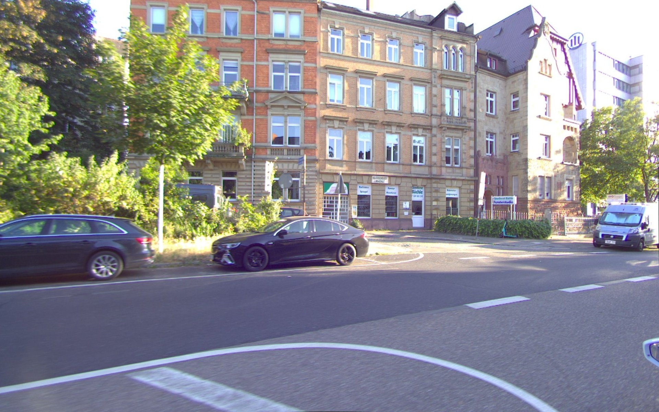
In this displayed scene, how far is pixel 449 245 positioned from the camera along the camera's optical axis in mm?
16359

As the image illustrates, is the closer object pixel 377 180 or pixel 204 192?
pixel 204 192

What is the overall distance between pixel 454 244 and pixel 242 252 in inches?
460

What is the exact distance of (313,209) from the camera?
79.3ft

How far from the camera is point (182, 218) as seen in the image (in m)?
14.9

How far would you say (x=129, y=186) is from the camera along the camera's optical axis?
13.6 metres

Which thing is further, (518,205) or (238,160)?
(518,205)

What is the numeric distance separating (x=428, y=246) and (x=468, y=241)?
4131 mm

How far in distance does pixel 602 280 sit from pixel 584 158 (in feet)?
135

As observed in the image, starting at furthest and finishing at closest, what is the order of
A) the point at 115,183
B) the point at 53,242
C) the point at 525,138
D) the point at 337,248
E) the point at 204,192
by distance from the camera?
the point at 525,138 → the point at 204,192 → the point at 115,183 → the point at 337,248 → the point at 53,242

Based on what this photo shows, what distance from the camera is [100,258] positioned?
7.59 metres

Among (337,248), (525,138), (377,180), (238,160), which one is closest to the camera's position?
(337,248)

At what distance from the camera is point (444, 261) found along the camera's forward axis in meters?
11.0

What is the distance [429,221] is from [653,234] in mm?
13099

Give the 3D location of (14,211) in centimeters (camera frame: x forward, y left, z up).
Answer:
(1175, 1103, -9)

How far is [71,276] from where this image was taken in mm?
8061

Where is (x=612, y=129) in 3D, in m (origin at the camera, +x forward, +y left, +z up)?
(37.94, -31.50, 8.51)

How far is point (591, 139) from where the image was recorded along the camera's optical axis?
38492 millimetres

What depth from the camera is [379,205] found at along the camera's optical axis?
84.6 feet

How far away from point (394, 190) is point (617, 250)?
13989 millimetres

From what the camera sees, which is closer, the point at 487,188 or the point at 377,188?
the point at 377,188

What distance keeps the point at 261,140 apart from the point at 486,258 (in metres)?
17.2

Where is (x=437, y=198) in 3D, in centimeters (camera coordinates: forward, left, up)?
(2711, -843, 74)
